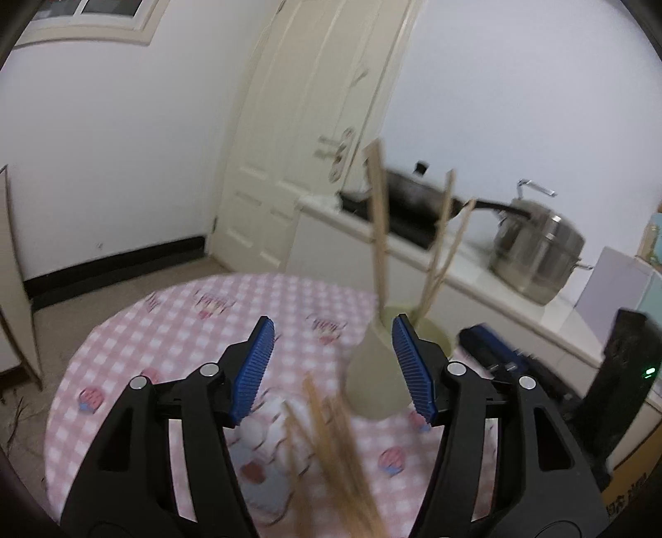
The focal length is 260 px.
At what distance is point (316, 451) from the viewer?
16.8cm

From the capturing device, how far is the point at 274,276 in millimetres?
401

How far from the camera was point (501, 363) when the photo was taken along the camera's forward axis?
0.429 ft

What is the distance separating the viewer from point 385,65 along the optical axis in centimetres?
84.9

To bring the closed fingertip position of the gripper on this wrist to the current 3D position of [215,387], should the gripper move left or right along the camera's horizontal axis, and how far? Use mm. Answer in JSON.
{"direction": "left", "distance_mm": 38}

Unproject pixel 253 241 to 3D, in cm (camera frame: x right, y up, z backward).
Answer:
(-46.4, 8.2, -142.9)

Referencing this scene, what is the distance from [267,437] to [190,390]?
5.95 inches

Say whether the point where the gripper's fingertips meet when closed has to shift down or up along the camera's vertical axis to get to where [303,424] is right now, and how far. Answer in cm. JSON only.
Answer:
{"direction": "down", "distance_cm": 11.5}

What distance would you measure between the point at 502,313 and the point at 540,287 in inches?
8.03

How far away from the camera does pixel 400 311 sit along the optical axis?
0.229 m

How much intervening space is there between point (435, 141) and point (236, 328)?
3.043 ft

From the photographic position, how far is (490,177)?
2.581 ft

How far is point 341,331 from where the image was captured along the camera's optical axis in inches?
12.97

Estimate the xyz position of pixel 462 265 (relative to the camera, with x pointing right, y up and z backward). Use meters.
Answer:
(0.323, -0.025, -0.583)

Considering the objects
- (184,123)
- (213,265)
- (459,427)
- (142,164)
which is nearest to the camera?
(459,427)

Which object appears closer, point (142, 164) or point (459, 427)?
point (459, 427)

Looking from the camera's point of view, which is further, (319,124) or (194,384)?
(319,124)

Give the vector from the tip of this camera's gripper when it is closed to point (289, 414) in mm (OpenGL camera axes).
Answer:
(-40, -108, -65)

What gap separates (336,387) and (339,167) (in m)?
0.971

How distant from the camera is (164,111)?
958mm

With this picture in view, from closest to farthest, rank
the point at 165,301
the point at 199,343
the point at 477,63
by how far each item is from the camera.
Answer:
the point at 199,343, the point at 165,301, the point at 477,63

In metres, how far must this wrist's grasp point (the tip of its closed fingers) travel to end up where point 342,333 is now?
0.207

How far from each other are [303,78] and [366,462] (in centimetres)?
138.3

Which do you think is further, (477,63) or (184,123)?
(184,123)

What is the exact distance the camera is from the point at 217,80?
1.095 m

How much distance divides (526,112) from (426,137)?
44.0cm

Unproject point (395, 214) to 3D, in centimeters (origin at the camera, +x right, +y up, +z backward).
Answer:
(15.8, 10.6, -63.4)
